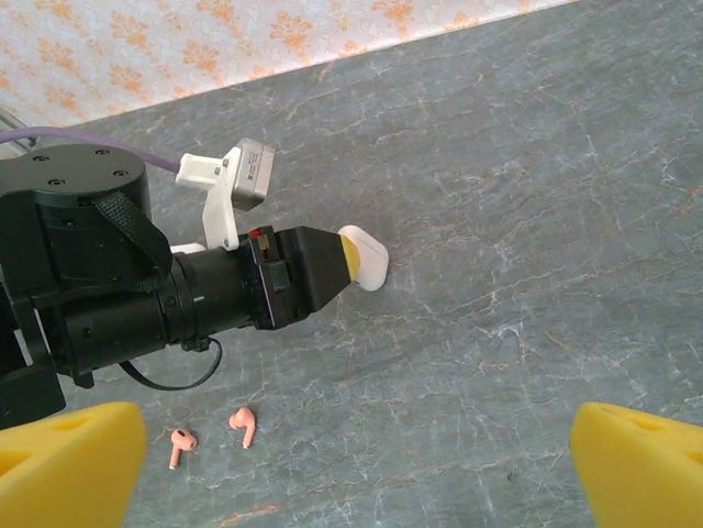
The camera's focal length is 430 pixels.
how much farther the spot at pixel (201, 460) is than the spot at pixel (36, 359) (centimetres): 16
the spot at pixel (363, 402) vs the spot at pixel (253, 57) nearer: spot at pixel (363, 402)
the spot at pixel (40, 57) observed depth (centimetres): 64
the spot at pixel (366, 144)/the spot at pixel (420, 240) closer to camera: spot at pixel (420, 240)
point-to-point distance the spot at pixel (201, 460)–the spot at pixel (363, 402) (centimetres): 15
